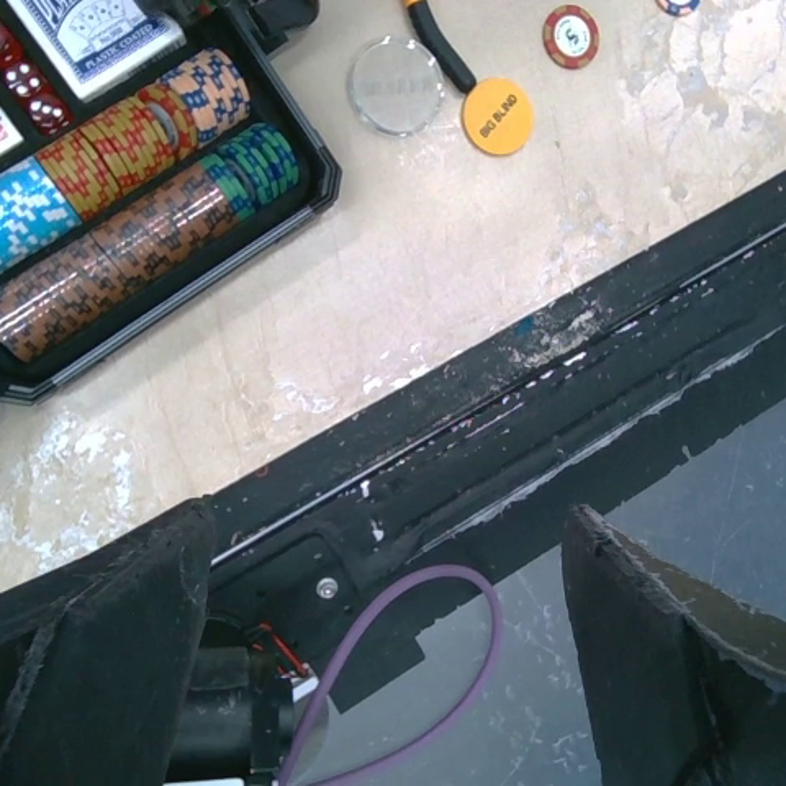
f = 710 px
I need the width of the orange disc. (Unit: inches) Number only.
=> 1.9
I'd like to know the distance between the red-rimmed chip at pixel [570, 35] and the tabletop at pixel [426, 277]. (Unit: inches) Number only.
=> 7.4
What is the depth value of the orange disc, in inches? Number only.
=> 17.8
